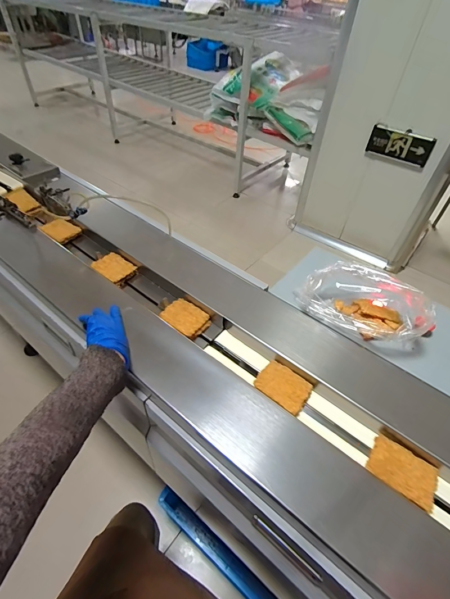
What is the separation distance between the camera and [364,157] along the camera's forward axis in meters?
1.798

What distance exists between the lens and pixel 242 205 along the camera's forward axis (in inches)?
99.17

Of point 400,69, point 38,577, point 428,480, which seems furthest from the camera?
point 400,69

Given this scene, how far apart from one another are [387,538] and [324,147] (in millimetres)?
1866

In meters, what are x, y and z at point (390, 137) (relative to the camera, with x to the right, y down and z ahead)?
(0.852, -0.835, 1.646)

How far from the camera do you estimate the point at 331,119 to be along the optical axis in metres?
1.799

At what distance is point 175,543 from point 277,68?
2850mm

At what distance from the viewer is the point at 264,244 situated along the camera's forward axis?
254.2cm

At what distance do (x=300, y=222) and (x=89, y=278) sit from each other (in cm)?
173.2

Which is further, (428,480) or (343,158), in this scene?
(343,158)

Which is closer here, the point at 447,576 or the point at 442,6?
the point at 447,576

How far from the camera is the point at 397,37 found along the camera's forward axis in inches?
56.90

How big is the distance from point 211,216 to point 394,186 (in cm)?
122.4

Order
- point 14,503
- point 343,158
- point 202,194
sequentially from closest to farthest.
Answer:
point 14,503 < point 343,158 < point 202,194

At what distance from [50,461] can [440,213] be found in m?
2.842

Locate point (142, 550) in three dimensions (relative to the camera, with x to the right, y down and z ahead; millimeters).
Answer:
(-157, 479, 609)

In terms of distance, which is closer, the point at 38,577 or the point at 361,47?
the point at 38,577

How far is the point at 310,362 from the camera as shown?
148.6cm

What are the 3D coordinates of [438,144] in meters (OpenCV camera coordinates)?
(1.045, -0.761, 1.566)

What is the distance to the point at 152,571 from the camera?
579 mm

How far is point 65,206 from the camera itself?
868mm

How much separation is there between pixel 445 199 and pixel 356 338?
215.3 cm

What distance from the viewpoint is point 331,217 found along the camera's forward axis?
213.5 centimetres
